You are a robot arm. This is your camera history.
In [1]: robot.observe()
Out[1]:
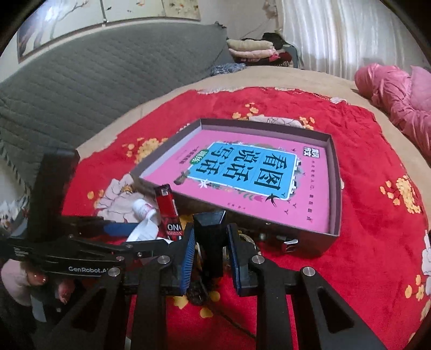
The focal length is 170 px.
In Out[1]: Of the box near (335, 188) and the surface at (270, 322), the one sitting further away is the box near (335, 188).
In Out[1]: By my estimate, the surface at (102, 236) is 19.2 cm from the camera.
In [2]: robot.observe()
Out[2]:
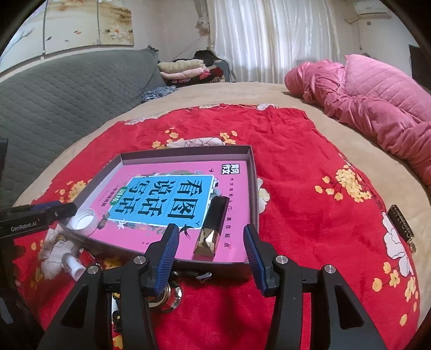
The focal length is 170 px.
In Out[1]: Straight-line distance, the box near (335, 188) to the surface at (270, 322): 19.7 cm.
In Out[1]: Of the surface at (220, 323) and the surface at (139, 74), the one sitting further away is the surface at (139, 74).
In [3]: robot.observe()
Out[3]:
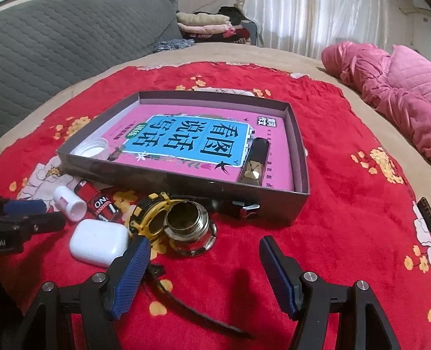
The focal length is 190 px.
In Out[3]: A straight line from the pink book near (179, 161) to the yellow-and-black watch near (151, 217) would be 9.2 cm long.
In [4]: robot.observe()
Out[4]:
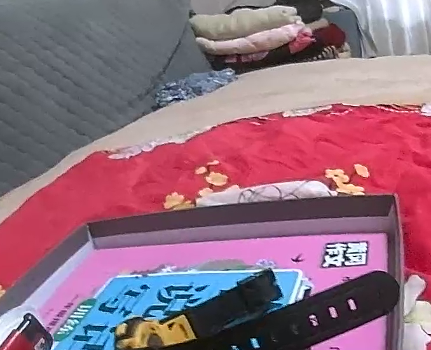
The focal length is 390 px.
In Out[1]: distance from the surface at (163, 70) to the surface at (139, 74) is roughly 19.5 cm
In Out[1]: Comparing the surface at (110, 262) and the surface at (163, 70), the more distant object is the surface at (163, 70).
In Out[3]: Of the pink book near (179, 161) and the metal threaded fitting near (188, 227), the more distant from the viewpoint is the pink book.
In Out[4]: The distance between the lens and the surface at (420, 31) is 235.1 cm.
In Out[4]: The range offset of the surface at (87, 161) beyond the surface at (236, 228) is 45.7 cm.
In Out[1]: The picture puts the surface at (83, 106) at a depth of 52.2 cm.
